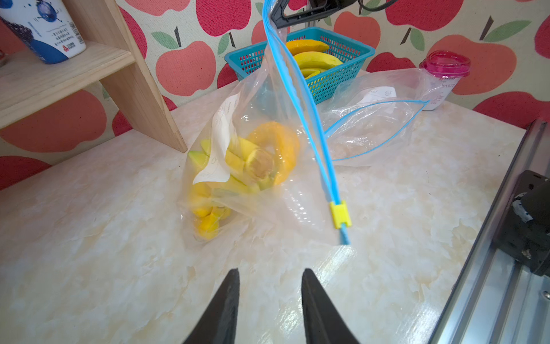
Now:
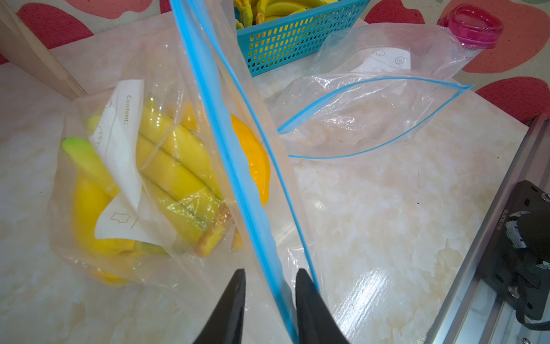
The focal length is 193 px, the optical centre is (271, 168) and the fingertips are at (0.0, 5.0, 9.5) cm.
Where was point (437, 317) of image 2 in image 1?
[460, 276]
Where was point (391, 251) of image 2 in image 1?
[411, 229]
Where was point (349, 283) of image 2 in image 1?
[379, 251]
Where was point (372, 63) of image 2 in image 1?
[369, 97]
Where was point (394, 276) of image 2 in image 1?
[416, 247]
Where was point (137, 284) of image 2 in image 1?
[225, 255]
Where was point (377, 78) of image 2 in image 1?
[372, 104]
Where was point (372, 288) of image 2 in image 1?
[399, 255]
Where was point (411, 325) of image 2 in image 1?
[437, 282]
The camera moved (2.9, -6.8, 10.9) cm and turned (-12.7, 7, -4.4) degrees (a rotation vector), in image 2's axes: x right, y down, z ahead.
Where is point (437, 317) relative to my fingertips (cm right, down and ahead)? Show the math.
Same point in image 1: (460, 276)
Lens distortion: small
With the camera's turn undone = (460, 276) rotated by (12.7, -7, 4.4) degrees = (399, 229)
Shift in y = 229 - 317 = -88 px
Pixels from centre = 229 - 168 = 61 px
Depth = (focal length · move down - pixels from centre · move ahead) / shift = (193 · (-6.8) - 61 · 10.9) / (-88) = (-1312.4 - 664.9) / (-88) = -1977.3 / (-88) = 22.5 cm
Right of the camera ≈ 19.5 cm
Down from the camera ≈ 16.3 cm
Offset = (right, down, depth) - fingertips = (19.5, 16.3, 22.5) - (0.0, 5.0, 9.5) = (19.5, 11.3, 13.0) cm
Would closing now pinch that exact spot? no
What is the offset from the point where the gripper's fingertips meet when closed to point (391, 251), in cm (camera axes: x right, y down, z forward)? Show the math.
Same point in image 1: (411, 229)
Lens distortion: small
With the camera's turn undone = (411, 229) rotated by (12.7, -7, 4.4) degrees = (370, 190)
Shift in y = 190 - 251 = -61 px
Pixels from centre = 190 - 168 = 22 px
Depth = (focal length · move down - pixels from centre · move ahead) / shift = (193 · (-6.8) - 22 · 10.9) / (-61) = (-1312.4 - 239.8) / (-61) = -1552.2 / (-61) = 25.4 cm
Right of the camera ≈ 15.9 cm
Down from the camera ≈ 10.3 cm
Offset = (right, down, depth) - fingertips = (15.9, 10.3, 25.4) - (0.0, 5.0, 9.5) = (15.9, 5.3, 15.9) cm
Would closing now pinch that exact spot? no
